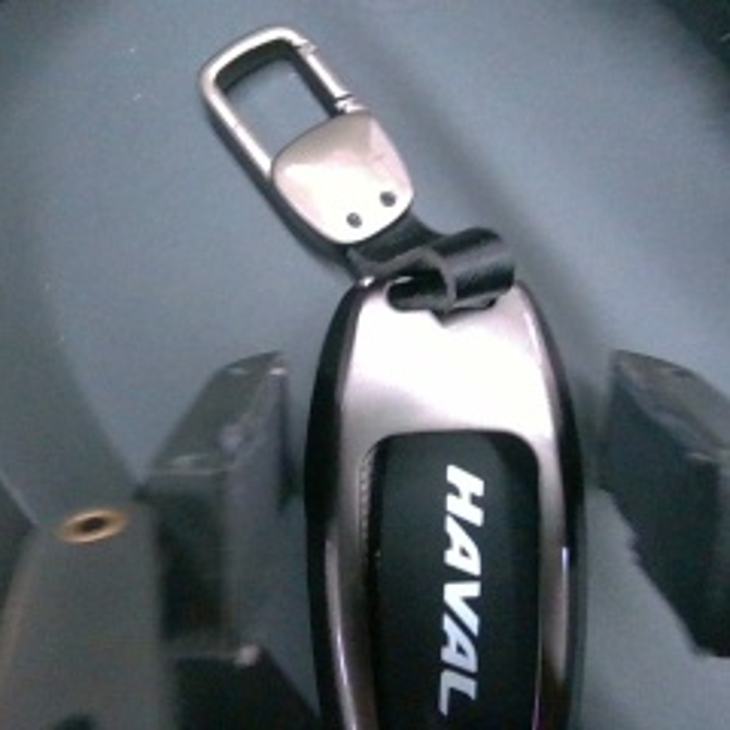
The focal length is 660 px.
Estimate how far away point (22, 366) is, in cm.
11.3
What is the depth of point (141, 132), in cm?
11.8
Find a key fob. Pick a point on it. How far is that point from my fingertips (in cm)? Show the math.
Where the fingertips would meet: pixel (443, 403), depth ≈ 11.2 cm
Key fob: pixel (442, 463), depth ≈ 8.5 cm
Forward = object depth − fingertip depth = 8.5 − 11.2 = -2.7 cm
Right of the fingertips ≈ -0.2 cm
Down from the fingertips ≈ 0.6 cm
Straight-line distance = √(forward² + right² + down²) = √((-2.7)² + (-0.2)² + 0.6²) = 2.8 cm
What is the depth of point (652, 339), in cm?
11.7
